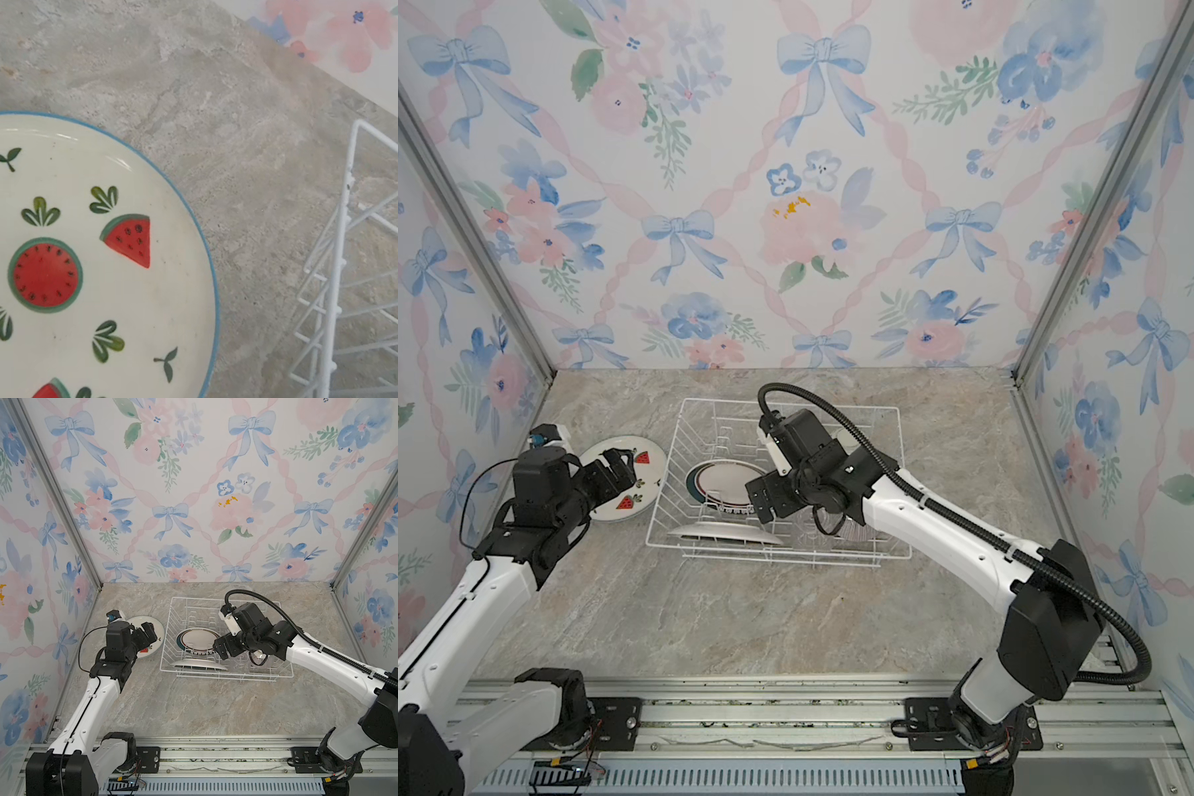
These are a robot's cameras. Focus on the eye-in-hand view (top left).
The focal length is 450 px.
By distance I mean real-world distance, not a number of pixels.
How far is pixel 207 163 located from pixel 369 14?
0.246 meters

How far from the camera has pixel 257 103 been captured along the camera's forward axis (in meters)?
0.429

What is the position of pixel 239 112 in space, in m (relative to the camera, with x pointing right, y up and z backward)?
(0.037, 0.074, -0.413)

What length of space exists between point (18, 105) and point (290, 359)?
0.256 metres

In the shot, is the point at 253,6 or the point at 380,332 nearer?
the point at 380,332

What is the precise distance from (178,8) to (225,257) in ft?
0.787

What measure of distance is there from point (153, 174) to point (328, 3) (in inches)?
11.45

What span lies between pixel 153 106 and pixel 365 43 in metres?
0.264

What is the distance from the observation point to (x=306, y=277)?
14.29 inches

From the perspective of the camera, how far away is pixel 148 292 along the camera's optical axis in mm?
275

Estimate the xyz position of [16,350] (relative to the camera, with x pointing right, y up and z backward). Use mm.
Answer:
(-94, -73, -231)

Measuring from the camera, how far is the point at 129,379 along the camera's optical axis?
0.815 ft

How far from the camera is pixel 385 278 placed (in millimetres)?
404

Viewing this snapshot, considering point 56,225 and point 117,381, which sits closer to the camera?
point 117,381

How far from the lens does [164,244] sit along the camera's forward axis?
0.290m

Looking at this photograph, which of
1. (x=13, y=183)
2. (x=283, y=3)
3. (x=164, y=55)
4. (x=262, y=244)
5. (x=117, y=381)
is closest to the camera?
(x=117, y=381)

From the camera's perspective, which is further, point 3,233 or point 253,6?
point 253,6

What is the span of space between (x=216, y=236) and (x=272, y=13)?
264 mm

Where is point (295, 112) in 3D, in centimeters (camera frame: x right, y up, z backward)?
(9.6, 8.0, -44.9)

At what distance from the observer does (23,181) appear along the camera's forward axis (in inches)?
10.64

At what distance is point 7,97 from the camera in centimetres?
31.5

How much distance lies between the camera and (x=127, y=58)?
0.381 metres

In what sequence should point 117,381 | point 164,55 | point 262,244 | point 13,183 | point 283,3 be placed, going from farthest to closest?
1. point 283,3
2. point 164,55
3. point 262,244
4. point 13,183
5. point 117,381
